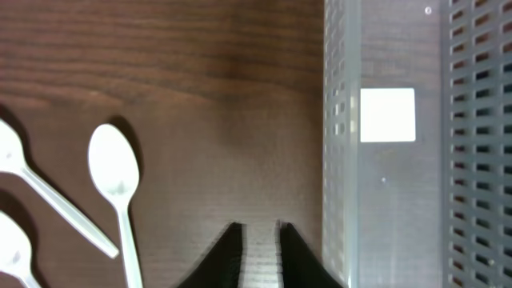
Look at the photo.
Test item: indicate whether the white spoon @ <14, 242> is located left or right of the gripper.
That's left.
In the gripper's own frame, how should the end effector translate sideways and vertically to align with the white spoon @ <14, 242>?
Shift 19.6 cm left and 9.2 cm down.
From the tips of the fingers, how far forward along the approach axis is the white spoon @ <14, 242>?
Approx. 8.1 cm.
